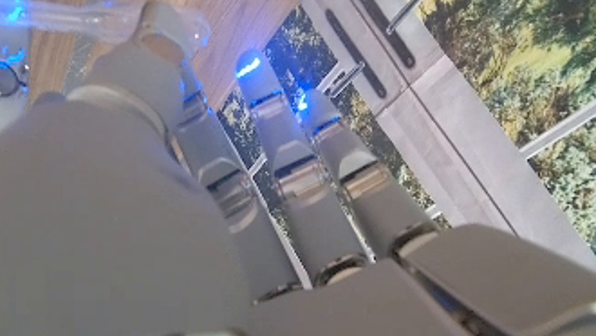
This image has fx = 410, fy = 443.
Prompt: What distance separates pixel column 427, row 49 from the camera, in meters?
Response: Around 0.450 m.

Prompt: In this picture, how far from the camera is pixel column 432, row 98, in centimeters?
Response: I'd say 45.4 cm.

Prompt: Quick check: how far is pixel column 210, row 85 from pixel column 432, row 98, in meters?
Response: 0.304 m or so.

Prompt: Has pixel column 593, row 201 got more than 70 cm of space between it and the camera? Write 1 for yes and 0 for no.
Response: 0

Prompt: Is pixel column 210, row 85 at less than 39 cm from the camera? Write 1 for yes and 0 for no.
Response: 0

